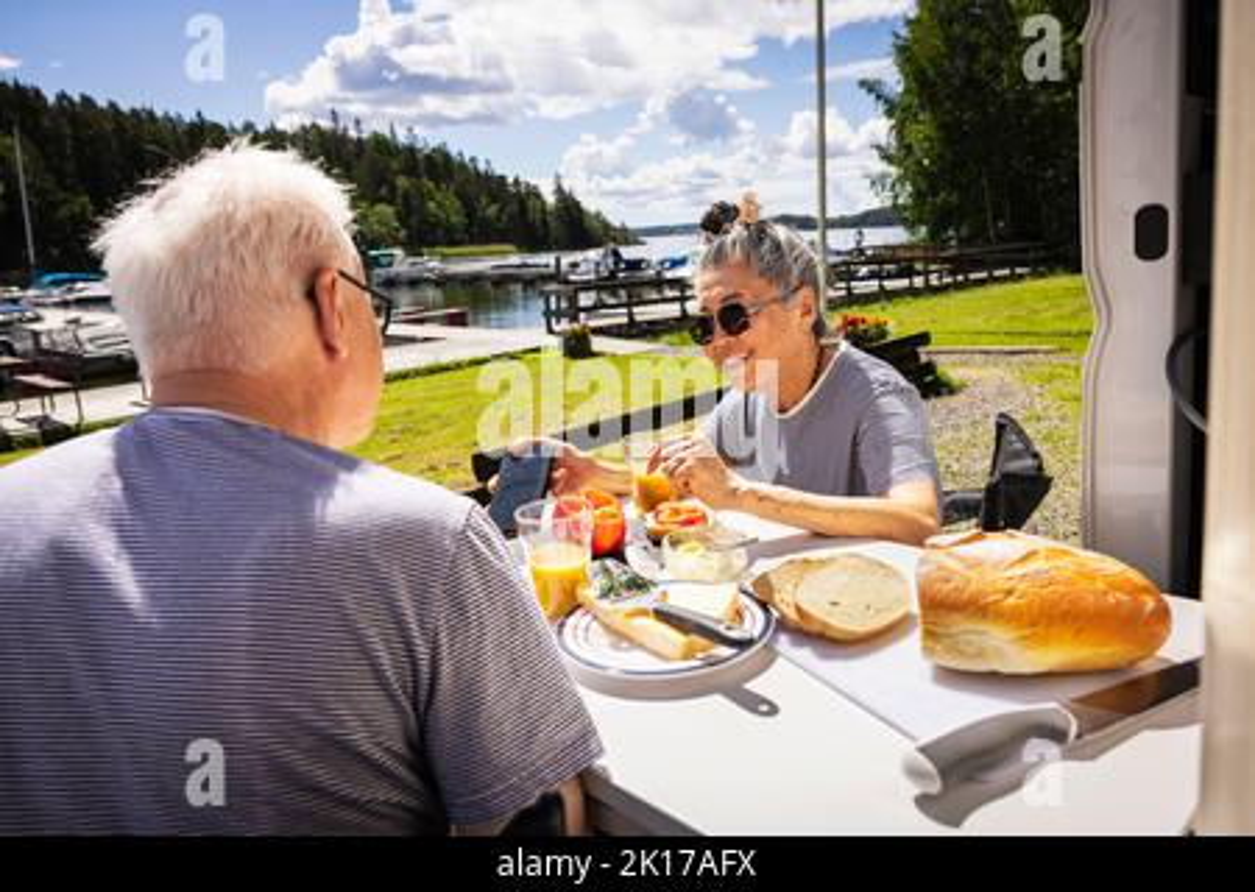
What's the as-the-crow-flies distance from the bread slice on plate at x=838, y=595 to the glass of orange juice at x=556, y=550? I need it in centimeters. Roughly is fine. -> 30 centimeters
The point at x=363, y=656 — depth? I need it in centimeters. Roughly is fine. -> 75 centimeters
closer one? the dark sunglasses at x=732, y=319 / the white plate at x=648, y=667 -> The white plate
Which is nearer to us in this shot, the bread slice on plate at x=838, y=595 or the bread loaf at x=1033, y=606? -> The bread loaf
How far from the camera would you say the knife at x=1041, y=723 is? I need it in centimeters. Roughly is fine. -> 80 centimeters
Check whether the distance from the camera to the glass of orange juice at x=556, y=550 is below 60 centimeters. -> No
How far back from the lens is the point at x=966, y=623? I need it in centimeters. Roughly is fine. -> 90 centimeters
